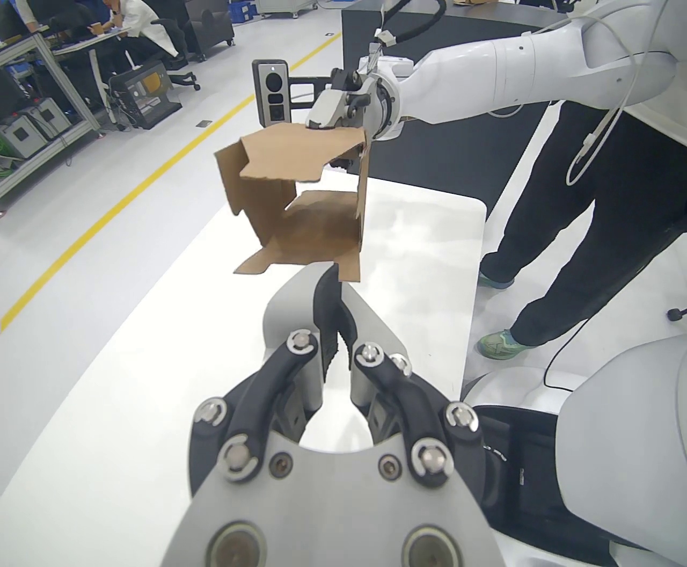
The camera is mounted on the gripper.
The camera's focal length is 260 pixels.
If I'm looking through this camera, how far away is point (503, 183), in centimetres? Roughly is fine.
Its depth is about 106cm.
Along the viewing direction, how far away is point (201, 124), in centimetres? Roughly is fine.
Maybe 227cm.
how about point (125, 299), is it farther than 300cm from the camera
nope
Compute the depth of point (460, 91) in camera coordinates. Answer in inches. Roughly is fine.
Somewhere near 12in.
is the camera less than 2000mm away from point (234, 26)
nope
